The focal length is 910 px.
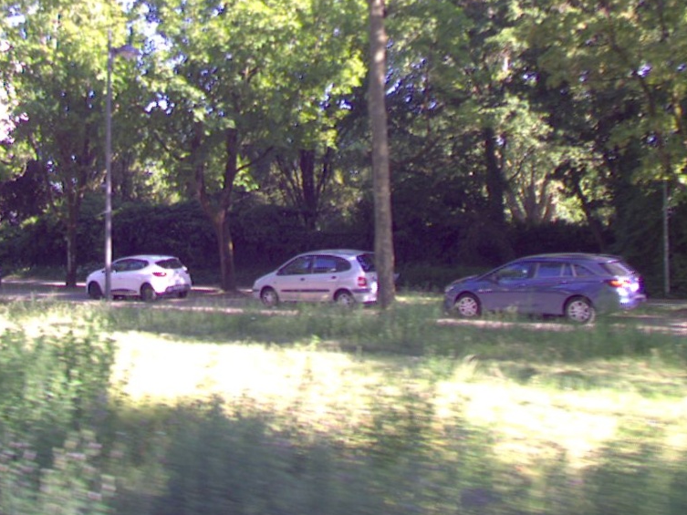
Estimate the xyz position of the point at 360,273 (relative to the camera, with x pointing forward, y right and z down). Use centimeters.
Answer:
(2467, 38, 42)

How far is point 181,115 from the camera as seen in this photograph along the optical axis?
93.8ft

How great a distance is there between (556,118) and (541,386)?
2309 centimetres

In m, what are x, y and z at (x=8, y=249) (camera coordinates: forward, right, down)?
(49.02, -18.77, -0.40)

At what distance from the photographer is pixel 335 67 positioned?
94.9 feet

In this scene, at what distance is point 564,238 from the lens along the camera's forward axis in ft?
120

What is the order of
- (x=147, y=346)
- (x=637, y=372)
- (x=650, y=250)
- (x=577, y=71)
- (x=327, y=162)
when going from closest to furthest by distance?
(x=637, y=372) < (x=147, y=346) < (x=577, y=71) < (x=650, y=250) < (x=327, y=162)

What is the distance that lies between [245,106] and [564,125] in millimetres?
11849

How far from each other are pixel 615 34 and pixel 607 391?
61.9ft

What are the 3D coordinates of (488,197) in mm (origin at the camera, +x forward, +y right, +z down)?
(36223, 5393, -2275)

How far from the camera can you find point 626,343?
12860 mm

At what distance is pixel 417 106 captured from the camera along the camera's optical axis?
123ft

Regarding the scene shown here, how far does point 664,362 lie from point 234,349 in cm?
536

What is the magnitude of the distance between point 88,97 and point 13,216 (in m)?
26.7

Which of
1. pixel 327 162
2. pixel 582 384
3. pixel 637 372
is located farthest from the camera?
pixel 327 162

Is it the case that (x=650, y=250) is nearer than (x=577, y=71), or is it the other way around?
(x=577, y=71)

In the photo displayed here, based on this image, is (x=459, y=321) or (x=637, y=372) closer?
(x=637, y=372)

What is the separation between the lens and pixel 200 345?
1281cm

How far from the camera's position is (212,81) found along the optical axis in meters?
27.5

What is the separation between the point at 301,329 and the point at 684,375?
549 centimetres

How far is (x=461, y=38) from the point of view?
2848cm

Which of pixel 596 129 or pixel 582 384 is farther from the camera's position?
pixel 596 129

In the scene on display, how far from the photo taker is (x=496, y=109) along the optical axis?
3030 centimetres
